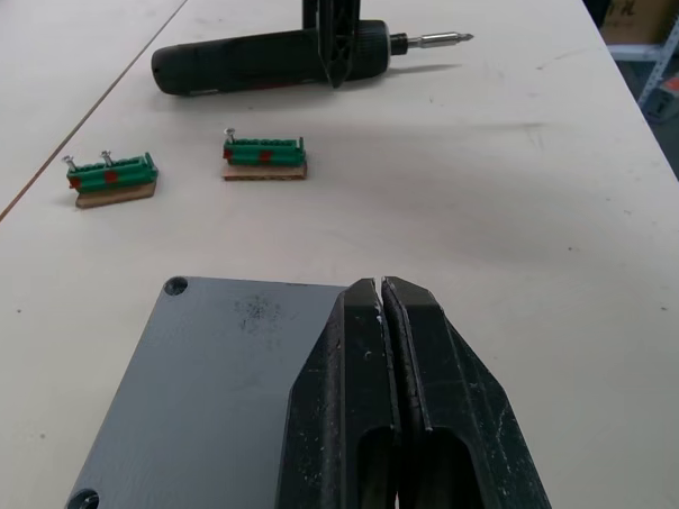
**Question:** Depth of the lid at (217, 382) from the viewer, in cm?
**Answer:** 12.5cm

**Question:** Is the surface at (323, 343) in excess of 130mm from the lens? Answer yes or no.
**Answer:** no

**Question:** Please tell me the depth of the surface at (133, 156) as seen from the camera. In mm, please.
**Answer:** 278mm

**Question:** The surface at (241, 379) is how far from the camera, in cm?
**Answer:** 12.5cm

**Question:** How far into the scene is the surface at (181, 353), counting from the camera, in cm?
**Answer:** 13.1cm

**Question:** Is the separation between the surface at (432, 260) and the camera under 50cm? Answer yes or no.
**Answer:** yes

